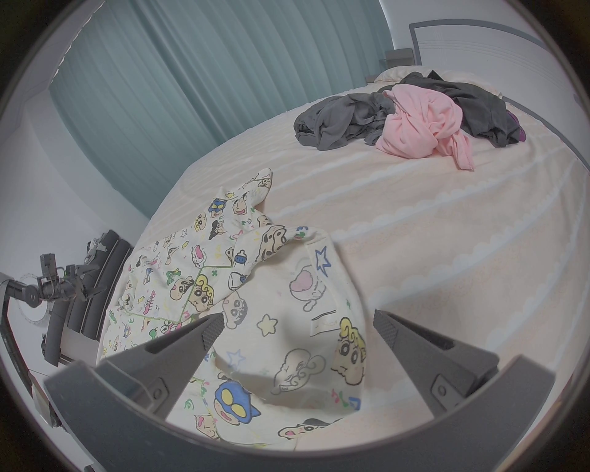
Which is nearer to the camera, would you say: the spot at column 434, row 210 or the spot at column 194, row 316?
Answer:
The spot at column 434, row 210
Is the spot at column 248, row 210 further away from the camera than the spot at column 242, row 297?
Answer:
Yes
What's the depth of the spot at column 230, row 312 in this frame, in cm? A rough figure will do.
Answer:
17 centimeters
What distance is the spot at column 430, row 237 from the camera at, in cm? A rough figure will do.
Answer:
13 centimeters
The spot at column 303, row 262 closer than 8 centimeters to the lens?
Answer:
No
